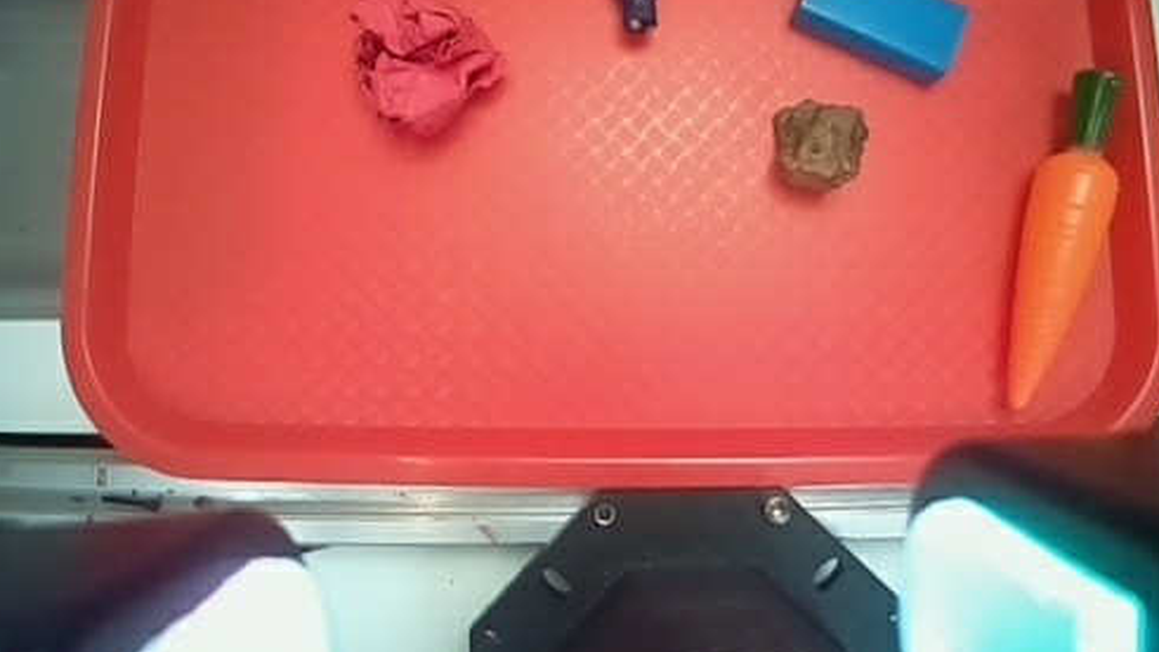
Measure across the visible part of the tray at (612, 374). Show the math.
Physical size ≈ 40.4 cm
Edge pixels: (83, 98), (1157, 98)
Apparent size = 1157 - 83 = 1074 px
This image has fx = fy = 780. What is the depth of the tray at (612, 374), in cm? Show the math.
Depth = focal length * physical size / apparent size = 780 * 40.4 / 1074 = 29.3 cm
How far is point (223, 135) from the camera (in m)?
0.29
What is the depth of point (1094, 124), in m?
0.28
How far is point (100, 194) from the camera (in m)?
0.28
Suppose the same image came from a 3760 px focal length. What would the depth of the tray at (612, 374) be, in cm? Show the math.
Depth = focal length * physical size / apparent size = 3760 * 40.4 / 1074 = 141.4 cm
